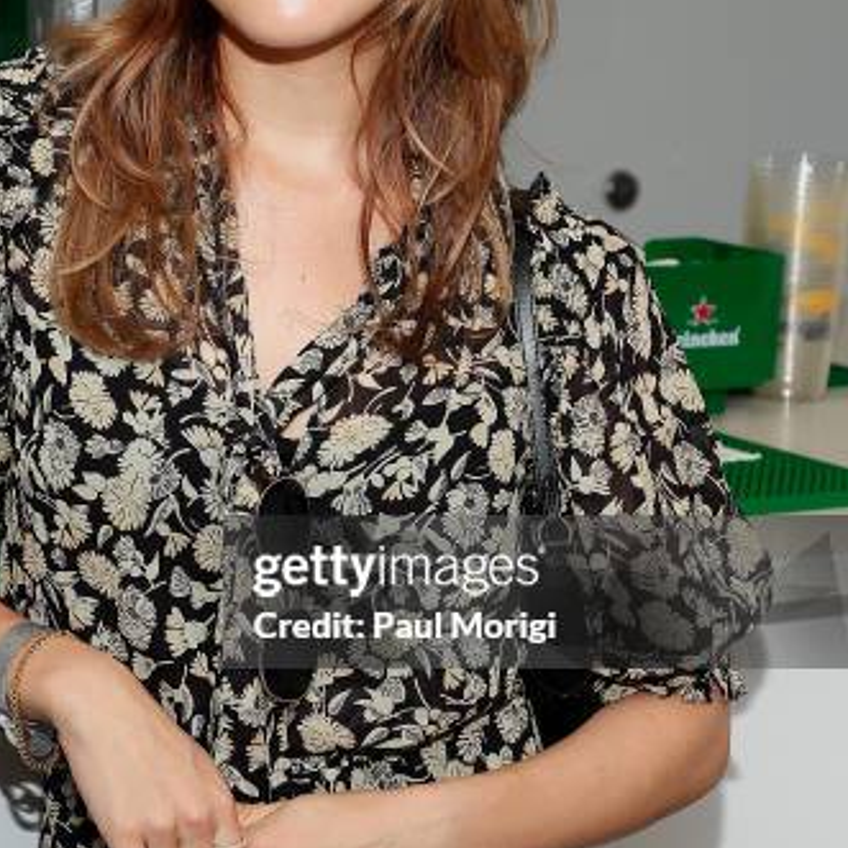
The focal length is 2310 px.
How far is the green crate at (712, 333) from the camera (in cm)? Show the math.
Opposite edges: (712, 239), (712, 408)
True size ≈ 15.9 cm
Apparent size = 408 - 239 = 169 px
Distance from the camera = focal length × true size / apparent size = 2310 × 15.9 / 169 = 217.3 cm
